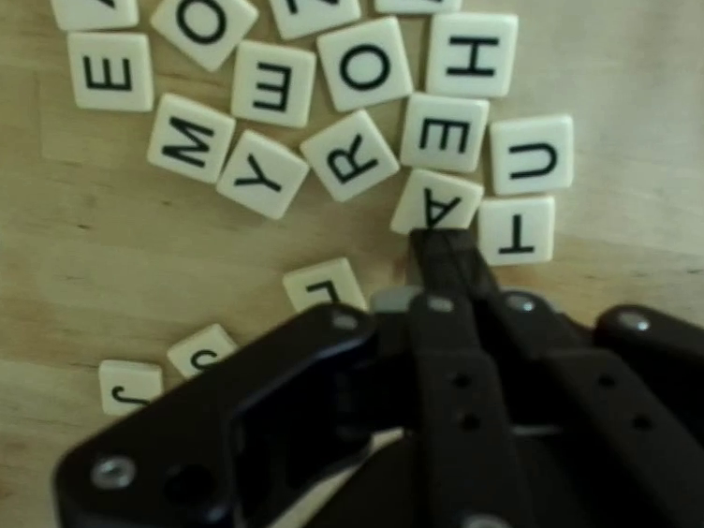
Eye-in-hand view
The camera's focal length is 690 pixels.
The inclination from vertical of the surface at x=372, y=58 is 89 degrees.
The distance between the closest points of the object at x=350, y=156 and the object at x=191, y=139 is 17 millimeters.
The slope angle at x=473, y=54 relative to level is 0 degrees.
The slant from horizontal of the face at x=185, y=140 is 1 degree.
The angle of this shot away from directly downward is 32 degrees.
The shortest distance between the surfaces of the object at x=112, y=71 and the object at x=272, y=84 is 20 millimeters.
